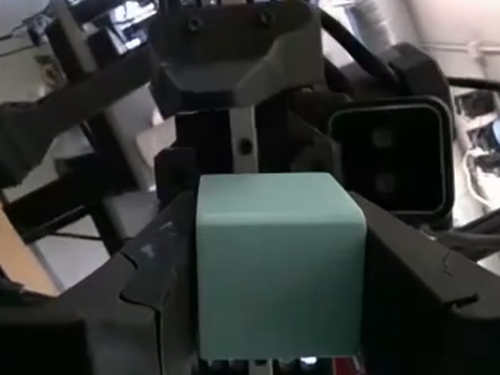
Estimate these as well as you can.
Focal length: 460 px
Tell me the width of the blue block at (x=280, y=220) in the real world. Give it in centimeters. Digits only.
3.0
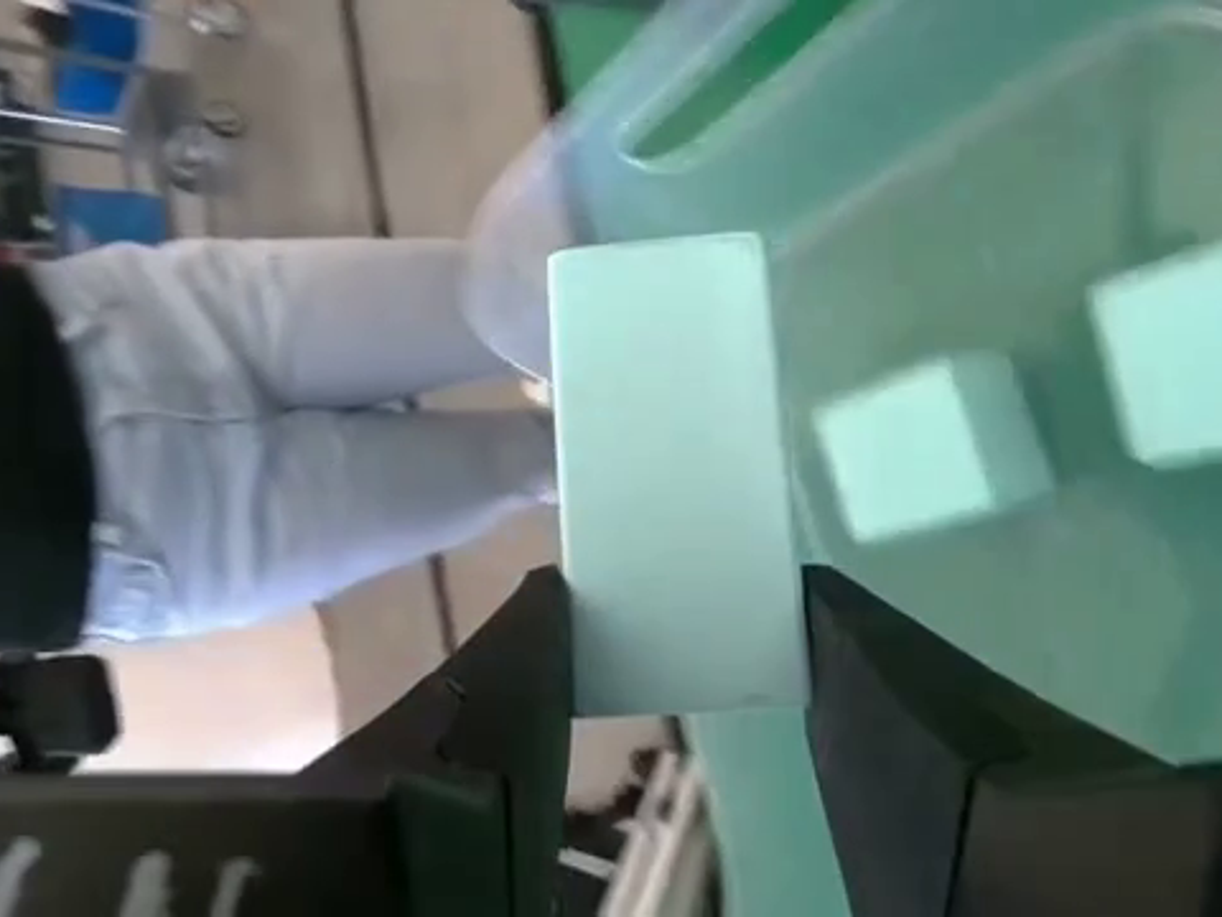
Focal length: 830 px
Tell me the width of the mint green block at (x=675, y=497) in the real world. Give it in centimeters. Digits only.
2.6
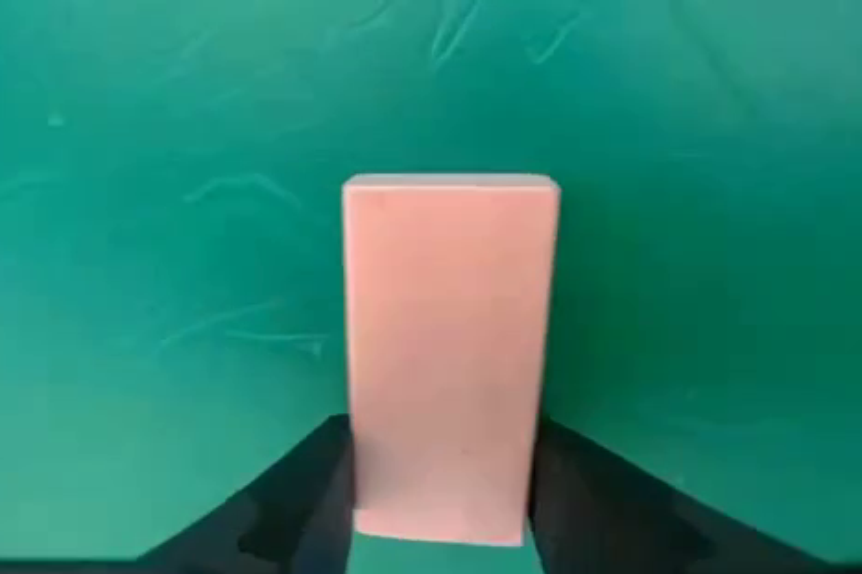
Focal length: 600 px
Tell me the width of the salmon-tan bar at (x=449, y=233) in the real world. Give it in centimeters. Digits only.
2.9
